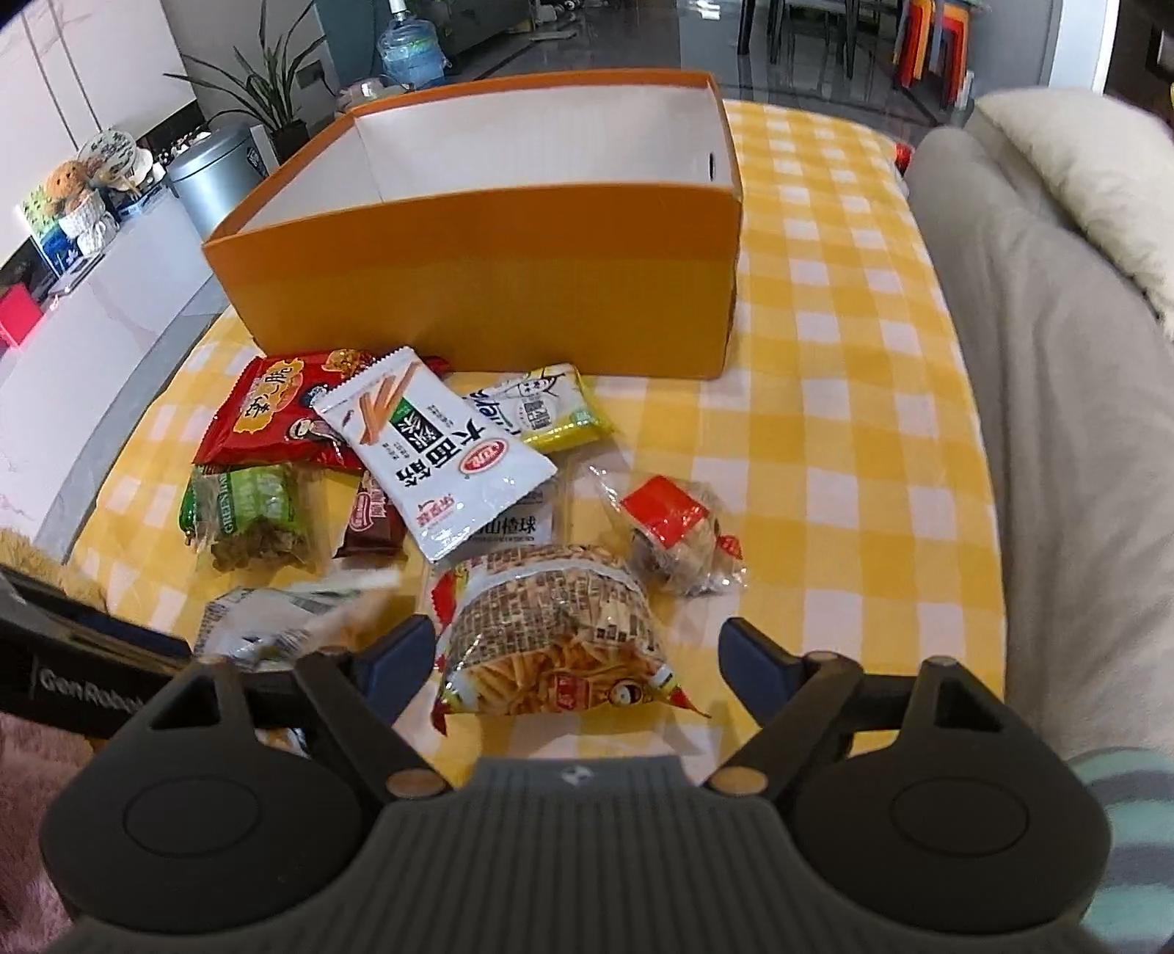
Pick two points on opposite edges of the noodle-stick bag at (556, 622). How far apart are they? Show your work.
Actual span: about 5.9 cm
Endpoints: (549, 543), (564, 713)
Span in the image = sqrt((564 - 549)^2 + (713 - 543)^2) = 171 px
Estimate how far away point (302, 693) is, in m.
0.077
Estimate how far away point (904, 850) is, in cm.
4.1
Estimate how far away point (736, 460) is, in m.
0.258
